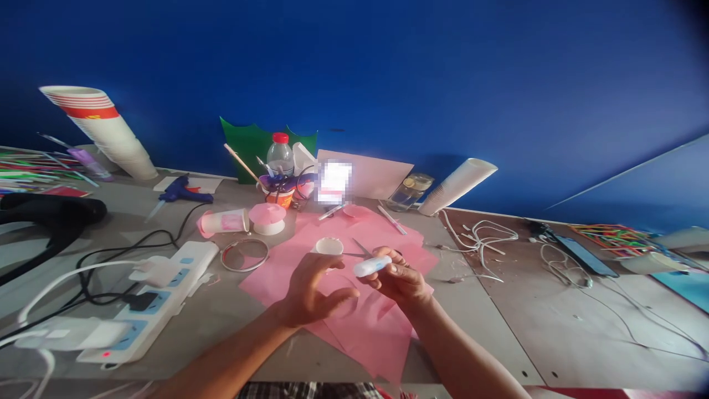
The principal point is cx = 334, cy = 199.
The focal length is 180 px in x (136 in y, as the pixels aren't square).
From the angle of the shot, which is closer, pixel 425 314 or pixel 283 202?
pixel 425 314

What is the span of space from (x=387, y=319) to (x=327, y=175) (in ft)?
1.361

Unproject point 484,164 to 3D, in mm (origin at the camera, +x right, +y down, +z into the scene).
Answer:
(352, -109, 415)

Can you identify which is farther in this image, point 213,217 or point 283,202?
point 283,202

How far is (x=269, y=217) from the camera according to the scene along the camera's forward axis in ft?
1.168

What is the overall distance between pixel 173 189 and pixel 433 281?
0.677 meters

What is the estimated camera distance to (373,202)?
1.862ft

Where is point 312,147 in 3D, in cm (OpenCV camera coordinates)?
(-5.6, -17.3, 44.3)

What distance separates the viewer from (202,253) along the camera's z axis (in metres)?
0.314

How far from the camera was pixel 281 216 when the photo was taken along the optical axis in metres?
0.372

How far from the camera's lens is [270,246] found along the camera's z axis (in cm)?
37.5

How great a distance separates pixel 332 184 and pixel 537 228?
75.6 cm

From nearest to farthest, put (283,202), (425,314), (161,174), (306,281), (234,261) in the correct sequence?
(306,281) → (425,314) → (234,261) → (283,202) → (161,174)

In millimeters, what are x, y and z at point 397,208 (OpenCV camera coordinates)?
(206, 39, 581)

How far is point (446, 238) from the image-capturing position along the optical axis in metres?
0.501

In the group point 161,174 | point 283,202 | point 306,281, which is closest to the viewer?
point 306,281

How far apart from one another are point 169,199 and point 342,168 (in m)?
0.445

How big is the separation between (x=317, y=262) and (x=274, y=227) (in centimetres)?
21.6

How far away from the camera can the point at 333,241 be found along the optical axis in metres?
0.337

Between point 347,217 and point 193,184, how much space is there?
44.9 cm

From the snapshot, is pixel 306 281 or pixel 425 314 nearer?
pixel 306 281

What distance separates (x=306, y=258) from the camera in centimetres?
24.2

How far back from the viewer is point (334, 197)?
1.823 ft
